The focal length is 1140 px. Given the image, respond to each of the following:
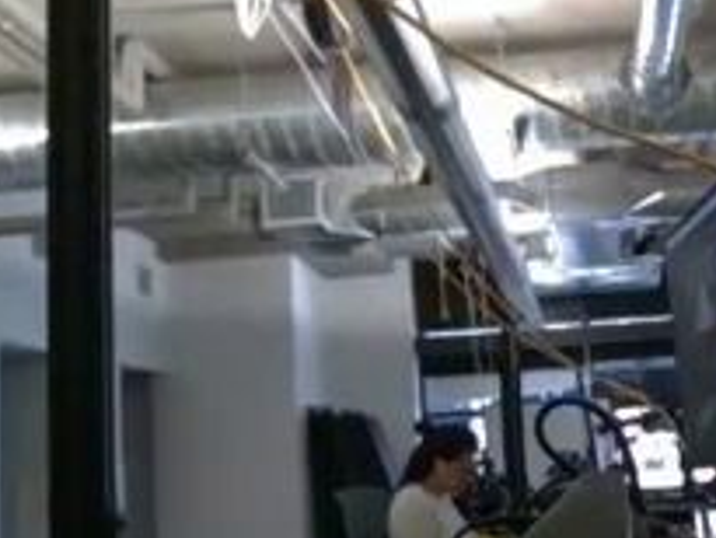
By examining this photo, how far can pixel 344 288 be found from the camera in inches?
225.42

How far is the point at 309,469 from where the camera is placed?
5.45m

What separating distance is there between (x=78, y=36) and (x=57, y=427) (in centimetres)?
27.2

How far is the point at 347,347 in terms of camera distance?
18.491 feet

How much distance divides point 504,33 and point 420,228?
4.588 feet

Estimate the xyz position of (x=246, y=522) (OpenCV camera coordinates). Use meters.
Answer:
(-0.497, 1.195, 5.486)

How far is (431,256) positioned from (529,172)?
0.76 m

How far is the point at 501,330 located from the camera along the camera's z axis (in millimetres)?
5204

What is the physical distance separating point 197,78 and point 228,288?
59.77 inches

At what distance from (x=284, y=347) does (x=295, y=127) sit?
4.838 feet

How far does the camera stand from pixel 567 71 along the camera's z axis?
4.25 m

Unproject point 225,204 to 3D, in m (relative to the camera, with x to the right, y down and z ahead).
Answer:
(-0.570, -0.290, 5.403)

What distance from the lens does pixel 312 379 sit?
18.454ft

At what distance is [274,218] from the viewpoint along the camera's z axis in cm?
541.2

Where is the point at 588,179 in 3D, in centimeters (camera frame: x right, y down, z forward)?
(103.2, -39.7, 496.9)

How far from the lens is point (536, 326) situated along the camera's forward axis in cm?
512.8

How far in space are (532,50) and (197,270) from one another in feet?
7.52

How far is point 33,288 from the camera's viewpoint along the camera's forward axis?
5988 mm
